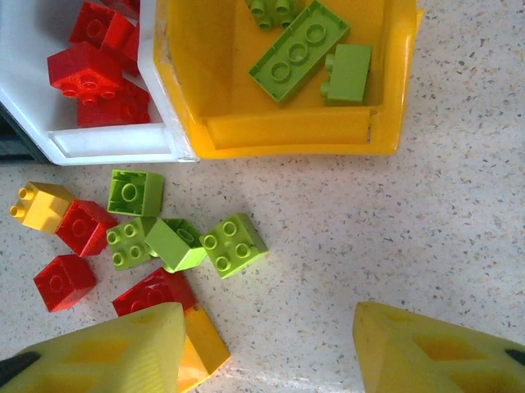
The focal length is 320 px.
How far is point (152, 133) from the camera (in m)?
0.201
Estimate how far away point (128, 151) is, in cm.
21.5
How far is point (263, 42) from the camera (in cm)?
22.4
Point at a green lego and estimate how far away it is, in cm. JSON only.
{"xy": [285, 69], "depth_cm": 21.2}
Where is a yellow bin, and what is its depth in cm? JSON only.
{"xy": [208, 41], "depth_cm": 19.4}
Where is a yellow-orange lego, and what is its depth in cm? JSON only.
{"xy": [43, 205], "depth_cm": 25.0}
